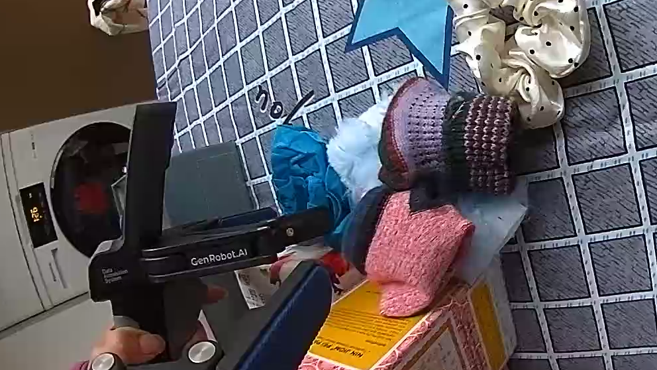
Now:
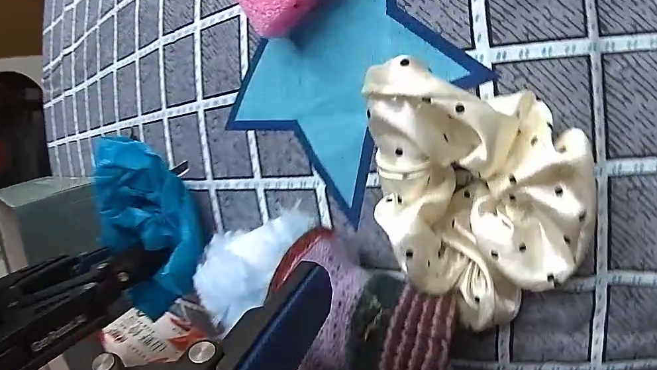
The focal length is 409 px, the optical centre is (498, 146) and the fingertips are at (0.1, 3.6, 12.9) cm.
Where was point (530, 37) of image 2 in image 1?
out of view
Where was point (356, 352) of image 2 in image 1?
[448, 136]
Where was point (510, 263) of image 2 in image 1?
[542, 54]
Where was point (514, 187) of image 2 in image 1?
[534, 4]
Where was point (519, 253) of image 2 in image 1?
[547, 47]
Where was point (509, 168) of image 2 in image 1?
out of view
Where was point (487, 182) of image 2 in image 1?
[522, 16]
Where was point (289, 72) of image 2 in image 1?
out of view
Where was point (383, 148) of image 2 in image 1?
[455, 7]
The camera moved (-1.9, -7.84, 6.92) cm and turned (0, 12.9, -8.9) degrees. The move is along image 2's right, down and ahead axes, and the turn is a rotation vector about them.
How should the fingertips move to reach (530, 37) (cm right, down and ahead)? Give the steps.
Same point in image 1: out of view, so can't triangulate
Depth by eye ≈ 13.4 cm
Right of the camera = (x - centre x) · depth / focal length = (530 - 498) · 13.4 / 409 = 1.0 cm
Down from the camera = (y - centre y) · depth / focal length = (37 - 146) · 13.4 / 409 = -3.6 cm
From the fingertips = (right, down, depth) - fingertips = (1.0, -3.6, 13.4) - (0.1, 3.6, 12.9) = (0.9, -7.2, 0.5) cm
Would the fingertips close on that exact spot? no
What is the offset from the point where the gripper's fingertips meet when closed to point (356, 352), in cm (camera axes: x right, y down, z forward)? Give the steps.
Same point in image 1: (448, 136)
Lens distortion: too large to triangulate
Depth by eye ≈ 11.4 cm
Right of the camera ≈ -4.6 cm
Down from the camera ≈ 6.6 cm
From the fingertips = (right, down, depth) - fingertips = (-4.6, 6.6, 11.4) - (0.1, 3.6, 12.9) = (-4.7, 3.0, -1.5) cm
Would the fingertips close on that exact spot? no
